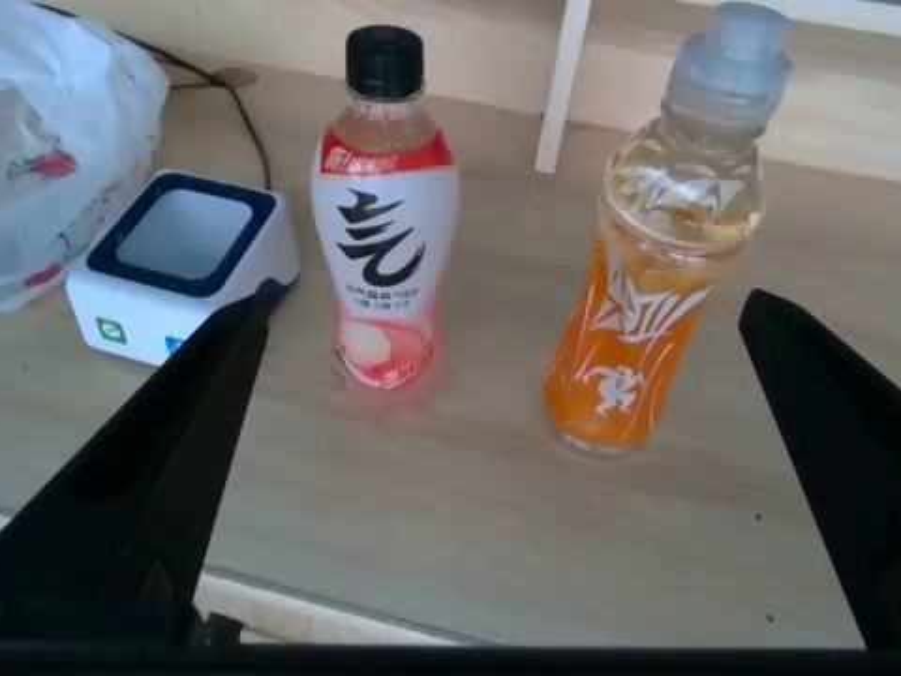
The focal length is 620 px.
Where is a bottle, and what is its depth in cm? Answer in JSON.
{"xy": [680, 199], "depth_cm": 24.1}
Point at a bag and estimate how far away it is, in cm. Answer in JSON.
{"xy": [17, 96], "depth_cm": 52.9}
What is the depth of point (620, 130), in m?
0.605
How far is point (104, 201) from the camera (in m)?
0.442
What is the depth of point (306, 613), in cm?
30.8
